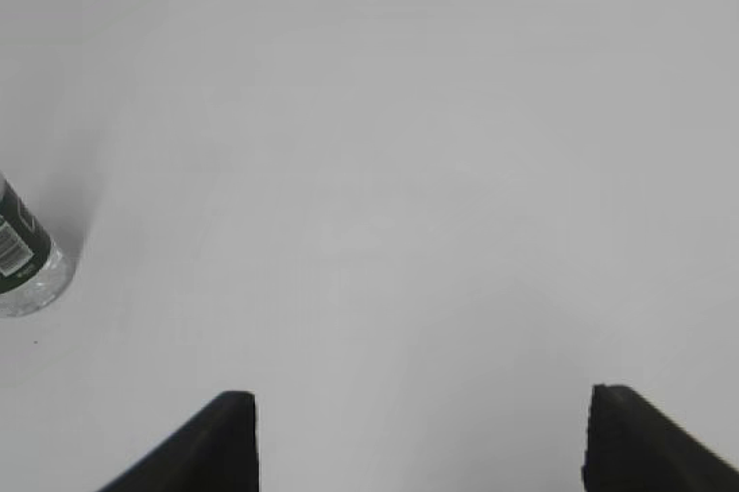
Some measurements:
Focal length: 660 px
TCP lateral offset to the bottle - left 9.1 inches
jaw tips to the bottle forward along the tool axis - 11.1 inches
